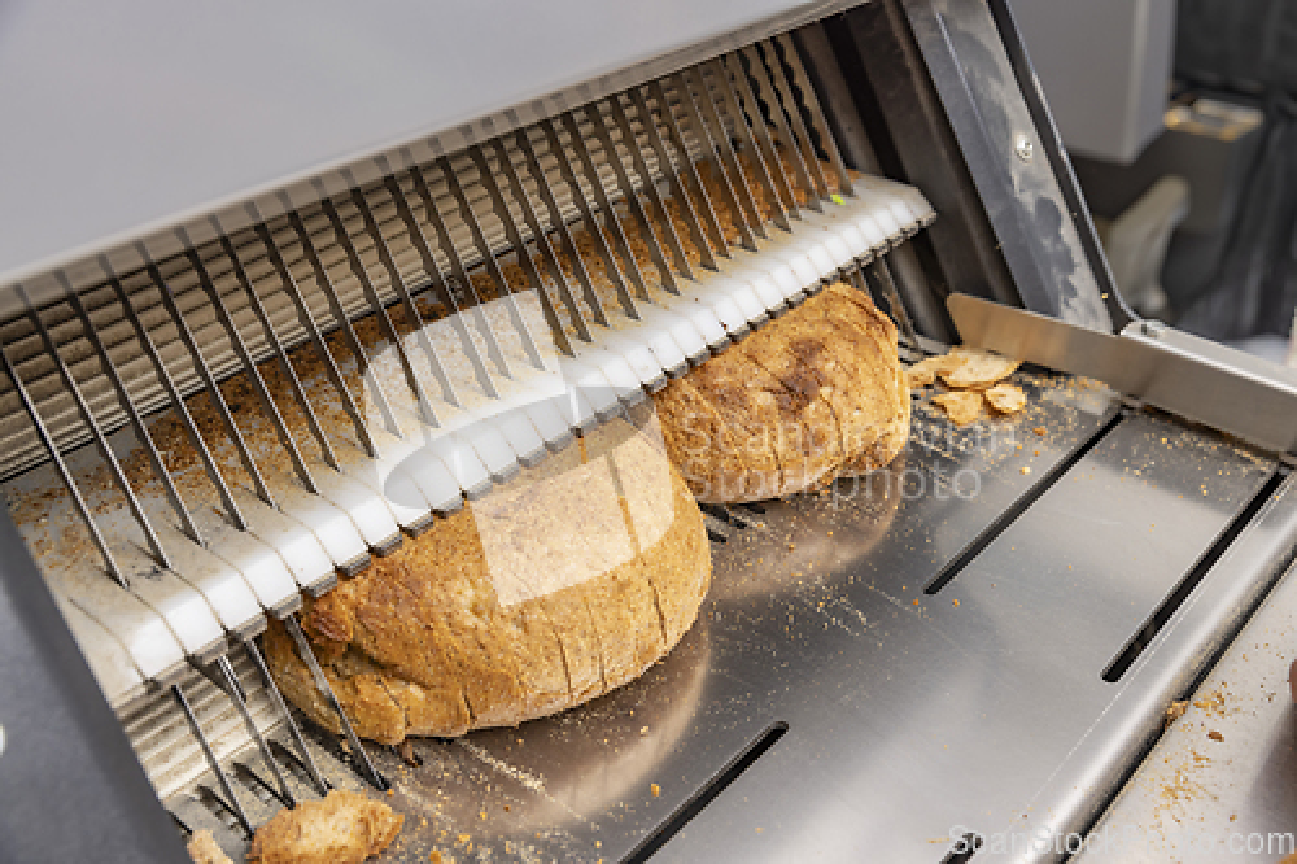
Distance of the round crusty loaf at (514, 598) from the lens? Roughly is fine.
Approximately 58 centimetres.
Tell me the distance between the camera and the metal slot at (1020, 504). Roughly is fine.
Approximately 71 centimetres.
How far is the round crusty loaf at (514, 598) to the point at (499, 310)? Roughly is fine.
Approximately 13 centimetres.
What's nearer the camera in this picture, the point at (499, 310) or the point at (307, 138)?
The point at (307, 138).
